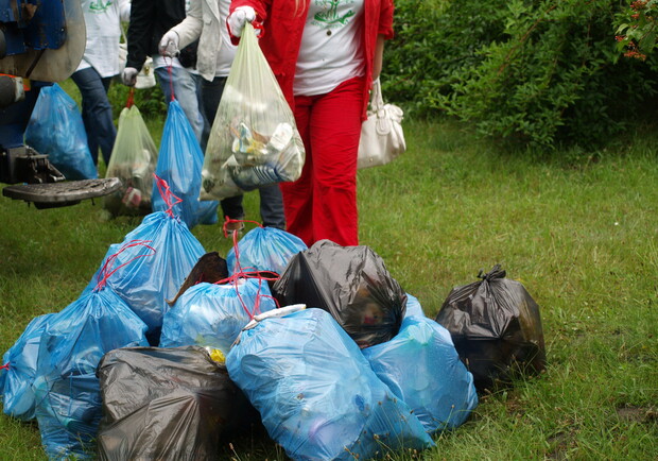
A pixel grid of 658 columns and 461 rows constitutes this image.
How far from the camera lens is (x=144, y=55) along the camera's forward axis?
5.41 meters

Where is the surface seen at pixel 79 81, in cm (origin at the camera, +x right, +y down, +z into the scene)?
(-175, -105, 593)

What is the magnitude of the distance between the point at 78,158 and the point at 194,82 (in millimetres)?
1228

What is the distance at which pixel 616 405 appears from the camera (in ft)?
9.46

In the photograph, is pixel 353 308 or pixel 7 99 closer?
pixel 353 308

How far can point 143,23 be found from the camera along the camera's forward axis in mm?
5375

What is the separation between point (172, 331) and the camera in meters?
2.97

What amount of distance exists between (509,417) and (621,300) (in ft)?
3.76

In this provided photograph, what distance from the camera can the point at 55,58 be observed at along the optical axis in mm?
4414

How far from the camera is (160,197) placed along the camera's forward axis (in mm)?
5027

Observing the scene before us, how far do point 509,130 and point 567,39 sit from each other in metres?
0.73

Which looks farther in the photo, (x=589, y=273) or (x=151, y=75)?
(x=151, y=75)

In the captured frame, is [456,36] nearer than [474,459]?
No

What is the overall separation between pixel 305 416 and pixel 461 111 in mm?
4402

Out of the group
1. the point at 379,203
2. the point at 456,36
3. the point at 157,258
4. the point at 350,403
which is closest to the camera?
the point at 350,403

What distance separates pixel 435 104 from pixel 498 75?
3.51 feet

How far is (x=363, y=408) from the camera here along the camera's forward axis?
249 centimetres

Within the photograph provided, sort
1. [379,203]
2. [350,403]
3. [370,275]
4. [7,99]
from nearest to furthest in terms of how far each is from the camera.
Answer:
[350,403], [370,275], [7,99], [379,203]

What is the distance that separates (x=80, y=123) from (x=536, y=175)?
3284 mm

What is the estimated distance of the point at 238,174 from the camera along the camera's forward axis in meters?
3.57

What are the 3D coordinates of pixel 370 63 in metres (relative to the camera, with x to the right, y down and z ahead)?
(0.19, -0.78, 3.92)

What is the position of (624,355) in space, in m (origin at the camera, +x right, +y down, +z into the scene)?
(1.13, 0.48, 3.24)

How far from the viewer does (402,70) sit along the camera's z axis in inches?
302
